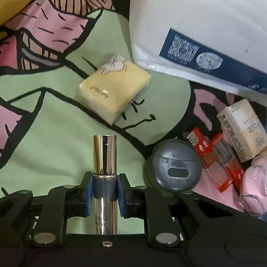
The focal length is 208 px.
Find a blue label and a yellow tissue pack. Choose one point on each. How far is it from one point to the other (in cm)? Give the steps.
Blue label: at (233, 70), depth: about 21.5 cm
Yellow tissue pack: at (112, 91), depth: about 21.3 cm
Difference in the image plane: about 15.4 cm
Depth difference = 21.5 - 21.3 = 0.2 cm
Distance = sqrt(difference in the image plane^2 + depth difference^2) = sqrt(15.4^2 + 0.2^2) = 15.4 cm
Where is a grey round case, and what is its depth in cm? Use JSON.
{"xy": [174, 168], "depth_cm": 19.8}
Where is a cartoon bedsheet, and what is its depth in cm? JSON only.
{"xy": [41, 130], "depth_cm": 21.1}
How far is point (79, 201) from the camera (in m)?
0.098
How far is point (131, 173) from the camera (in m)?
0.211
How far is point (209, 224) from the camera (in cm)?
6.4
